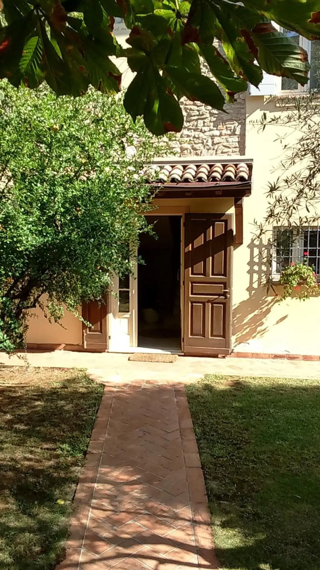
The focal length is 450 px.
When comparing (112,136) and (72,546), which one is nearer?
(72,546)

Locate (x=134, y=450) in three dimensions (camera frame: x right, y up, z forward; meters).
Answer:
(-0.25, -1.62, 4.40)

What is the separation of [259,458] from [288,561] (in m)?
1.37

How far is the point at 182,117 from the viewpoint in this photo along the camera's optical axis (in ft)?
4.81

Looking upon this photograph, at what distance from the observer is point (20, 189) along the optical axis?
424 cm

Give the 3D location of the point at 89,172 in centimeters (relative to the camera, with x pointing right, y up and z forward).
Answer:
(-76, 120, 480)

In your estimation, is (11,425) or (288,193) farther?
(288,193)

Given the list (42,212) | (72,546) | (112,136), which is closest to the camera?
(72,546)

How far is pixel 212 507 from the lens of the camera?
341 cm

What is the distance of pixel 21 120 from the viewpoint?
15.2 ft

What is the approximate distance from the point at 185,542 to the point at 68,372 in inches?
169

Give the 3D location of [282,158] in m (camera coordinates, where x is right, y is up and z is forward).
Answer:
(2.12, 2.18, 7.74)

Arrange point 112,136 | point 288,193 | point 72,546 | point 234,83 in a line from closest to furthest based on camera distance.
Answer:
1. point 234,83
2. point 72,546
3. point 112,136
4. point 288,193

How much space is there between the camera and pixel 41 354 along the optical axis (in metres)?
8.03

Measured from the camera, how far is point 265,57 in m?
1.43

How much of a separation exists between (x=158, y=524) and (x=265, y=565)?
0.79 metres

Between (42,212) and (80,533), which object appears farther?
(42,212)

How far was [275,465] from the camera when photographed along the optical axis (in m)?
4.06

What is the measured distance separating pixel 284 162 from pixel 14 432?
5.74m

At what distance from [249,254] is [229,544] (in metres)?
5.63

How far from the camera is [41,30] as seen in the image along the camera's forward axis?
5.05ft

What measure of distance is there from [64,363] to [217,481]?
4.31 meters

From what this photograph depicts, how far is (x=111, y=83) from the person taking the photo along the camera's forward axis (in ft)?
6.47
